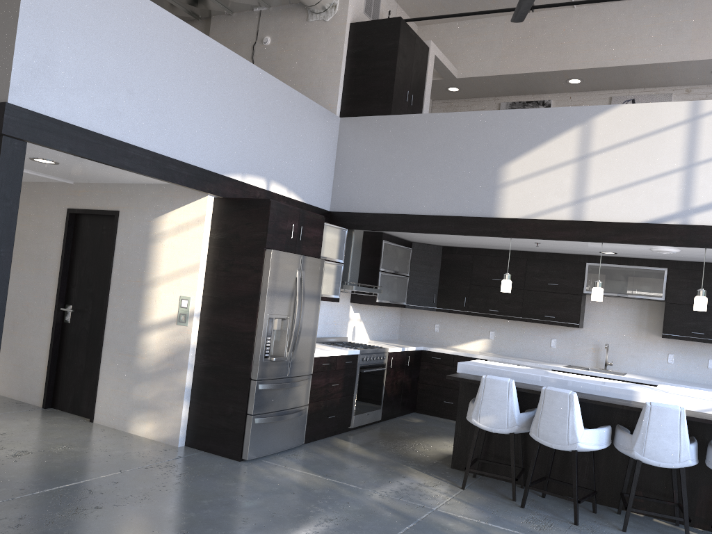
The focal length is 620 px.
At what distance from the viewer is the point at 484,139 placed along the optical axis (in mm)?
6303

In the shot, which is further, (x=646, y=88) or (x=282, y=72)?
(x=646, y=88)

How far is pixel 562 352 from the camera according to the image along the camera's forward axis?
315 inches

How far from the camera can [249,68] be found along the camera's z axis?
5.68 m

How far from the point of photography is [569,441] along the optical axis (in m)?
4.49

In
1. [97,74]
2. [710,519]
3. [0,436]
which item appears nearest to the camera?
[97,74]

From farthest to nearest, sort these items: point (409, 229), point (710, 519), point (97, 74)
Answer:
point (409, 229), point (710, 519), point (97, 74)

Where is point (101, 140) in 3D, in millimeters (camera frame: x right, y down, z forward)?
(-1789, -958, 4329)

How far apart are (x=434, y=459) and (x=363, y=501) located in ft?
5.16

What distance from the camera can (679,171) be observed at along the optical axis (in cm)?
543

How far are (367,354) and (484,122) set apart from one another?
2757 mm

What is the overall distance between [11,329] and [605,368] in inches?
270

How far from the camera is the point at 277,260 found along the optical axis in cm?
517

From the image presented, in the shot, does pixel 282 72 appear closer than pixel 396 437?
No

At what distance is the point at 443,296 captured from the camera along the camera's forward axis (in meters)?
8.49

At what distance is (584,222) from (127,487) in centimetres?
444

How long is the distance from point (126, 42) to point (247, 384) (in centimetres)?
277

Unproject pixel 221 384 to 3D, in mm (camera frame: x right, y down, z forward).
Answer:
(-1140, 912, 5226)

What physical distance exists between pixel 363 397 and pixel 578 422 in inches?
110

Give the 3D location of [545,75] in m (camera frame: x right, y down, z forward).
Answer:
(2.49, -2.64, 8.09)

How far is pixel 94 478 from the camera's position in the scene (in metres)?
4.29

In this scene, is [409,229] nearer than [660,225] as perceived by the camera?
No

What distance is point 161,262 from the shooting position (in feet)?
18.3
